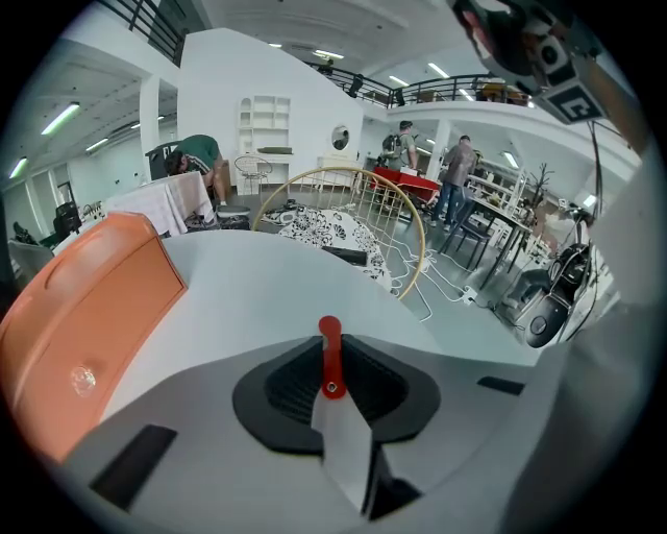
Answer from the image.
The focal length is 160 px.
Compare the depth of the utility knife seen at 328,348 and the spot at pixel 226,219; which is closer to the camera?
The utility knife seen at 328,348 and the spot at pixel 226,219 differ in depth, and the closer of them is the utility knife seen at 328,348.
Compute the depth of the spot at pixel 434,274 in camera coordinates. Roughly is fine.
The z-distance from the camera to the spot at pixel 434,274 is 4ft.
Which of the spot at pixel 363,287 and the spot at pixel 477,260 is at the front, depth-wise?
The spot at pixel 363,287 and the spot at pixel 477,260 differ in depth, and the closer of them is the spot at pixel 363,287.
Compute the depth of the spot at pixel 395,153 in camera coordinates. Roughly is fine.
Judging by eye, the spot at pixel 395,153 is 7ft from the camera.
